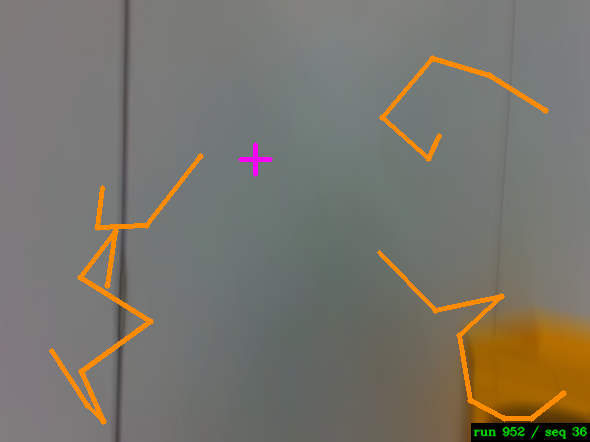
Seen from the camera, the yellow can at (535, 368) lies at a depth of 51.0 centimeters.
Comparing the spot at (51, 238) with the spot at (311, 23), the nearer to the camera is the spot at (51, 238).
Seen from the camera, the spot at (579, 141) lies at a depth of 67.9 centimeters.
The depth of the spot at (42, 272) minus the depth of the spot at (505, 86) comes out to -23.7 centimeters.
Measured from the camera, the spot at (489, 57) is 56.5 centimeters away.
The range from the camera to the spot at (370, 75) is 47.6 centimeters.
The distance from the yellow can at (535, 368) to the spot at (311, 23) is 35.9 centimeters.
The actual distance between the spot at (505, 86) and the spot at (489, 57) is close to 3.9 centimeters.
